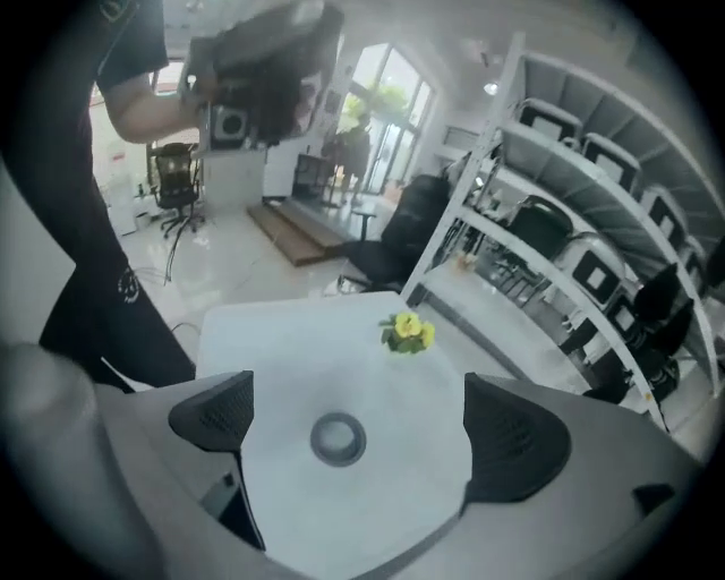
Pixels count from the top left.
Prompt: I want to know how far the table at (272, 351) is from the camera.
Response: 0.34 metres

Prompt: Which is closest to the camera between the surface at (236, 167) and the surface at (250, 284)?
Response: the surface at (250, 284)

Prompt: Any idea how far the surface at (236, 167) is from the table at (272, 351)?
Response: 2.38 metres

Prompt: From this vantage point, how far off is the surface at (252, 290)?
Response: 1.23 metres

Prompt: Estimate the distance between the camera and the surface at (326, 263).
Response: 1.79 metres

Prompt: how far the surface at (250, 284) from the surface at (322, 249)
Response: 0.75 metres

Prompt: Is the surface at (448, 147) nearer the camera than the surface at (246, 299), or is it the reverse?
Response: the surface at (246, 299)

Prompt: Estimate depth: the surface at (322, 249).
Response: 1.68 metres

